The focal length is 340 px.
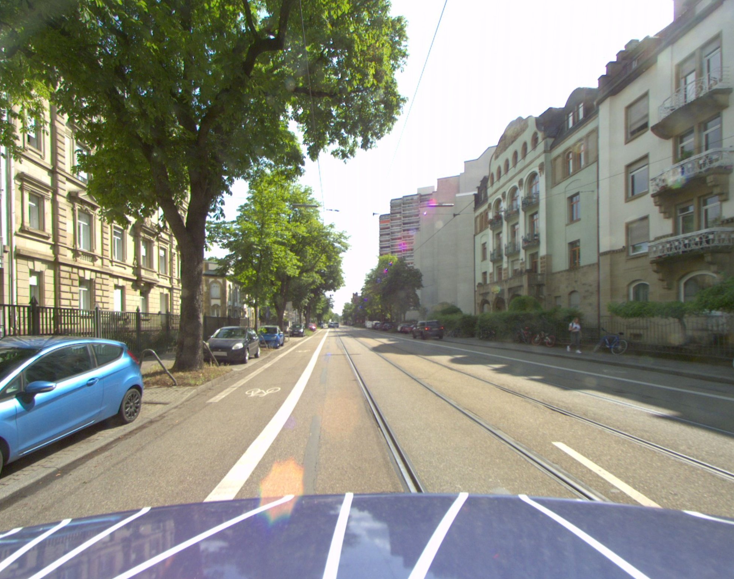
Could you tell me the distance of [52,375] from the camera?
14.1ft

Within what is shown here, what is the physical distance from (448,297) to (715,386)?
4844cm

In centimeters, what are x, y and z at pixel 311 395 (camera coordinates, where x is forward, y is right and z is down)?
(747, -128, 243)

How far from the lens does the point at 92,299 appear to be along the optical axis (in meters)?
19.1

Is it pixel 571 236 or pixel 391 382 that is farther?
pixel 571 236

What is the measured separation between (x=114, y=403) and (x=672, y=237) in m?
24.2

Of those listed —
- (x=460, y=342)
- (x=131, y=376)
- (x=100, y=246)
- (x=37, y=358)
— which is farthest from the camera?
(x=460, y=342)

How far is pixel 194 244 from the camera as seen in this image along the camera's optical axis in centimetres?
935

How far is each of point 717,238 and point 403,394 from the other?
58.8 feet

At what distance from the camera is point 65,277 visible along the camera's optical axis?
1711cm

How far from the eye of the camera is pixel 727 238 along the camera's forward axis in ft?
52.6

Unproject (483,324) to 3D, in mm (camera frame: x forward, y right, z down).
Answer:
(26687, 9022, 2809)

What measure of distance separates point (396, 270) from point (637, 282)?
3867cm

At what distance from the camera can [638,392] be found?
7.93 meters

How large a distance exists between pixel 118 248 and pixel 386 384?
23072 mm

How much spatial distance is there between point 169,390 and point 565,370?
1211cm

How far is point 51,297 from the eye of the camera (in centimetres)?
1627

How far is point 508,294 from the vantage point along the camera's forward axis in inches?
1229

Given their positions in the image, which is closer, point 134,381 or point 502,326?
point 134,381

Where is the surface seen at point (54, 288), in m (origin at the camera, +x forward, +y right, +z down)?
(16.54, -15.92, -0.06)

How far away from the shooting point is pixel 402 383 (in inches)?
347

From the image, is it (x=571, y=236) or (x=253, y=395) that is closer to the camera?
(x=253, y=395)

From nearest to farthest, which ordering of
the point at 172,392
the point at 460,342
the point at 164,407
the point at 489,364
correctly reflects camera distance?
the point at 164,407
the point at 172,392
the point at 489,364
the point at 460,342
